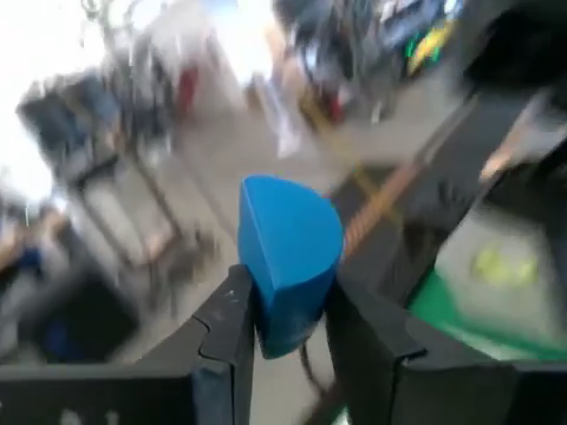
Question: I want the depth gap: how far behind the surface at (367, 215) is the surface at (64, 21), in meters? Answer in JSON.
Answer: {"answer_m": 0.77}

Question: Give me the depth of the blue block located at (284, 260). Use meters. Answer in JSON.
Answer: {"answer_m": 0.08}

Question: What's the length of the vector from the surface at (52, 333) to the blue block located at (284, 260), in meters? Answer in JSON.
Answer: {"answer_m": 2.37}

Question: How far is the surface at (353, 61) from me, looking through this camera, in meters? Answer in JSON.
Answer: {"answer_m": 3.83}

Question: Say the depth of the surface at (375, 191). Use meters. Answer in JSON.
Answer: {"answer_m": 2.48}

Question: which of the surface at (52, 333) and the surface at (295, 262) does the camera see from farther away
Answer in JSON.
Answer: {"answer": "surface at (52, 333)"}

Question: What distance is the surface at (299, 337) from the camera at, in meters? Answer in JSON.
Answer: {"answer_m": 0.10}

